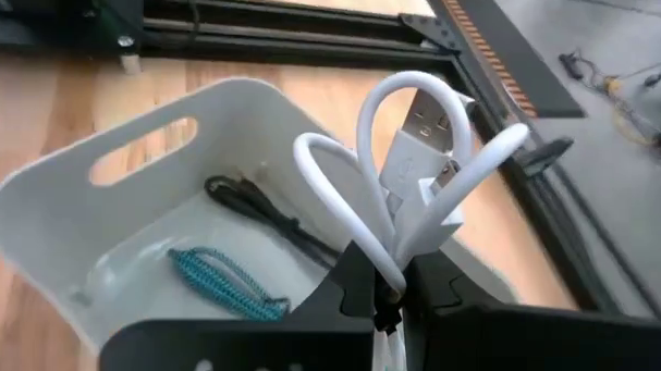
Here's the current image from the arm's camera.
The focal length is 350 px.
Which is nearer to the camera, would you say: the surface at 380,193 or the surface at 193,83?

The surface at 380,193 is closer to the camera.

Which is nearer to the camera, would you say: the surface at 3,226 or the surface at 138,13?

The surface at 3,226 is closer to the camera.

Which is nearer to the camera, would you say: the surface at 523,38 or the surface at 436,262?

The surface at 436,262 is closer to the camera.

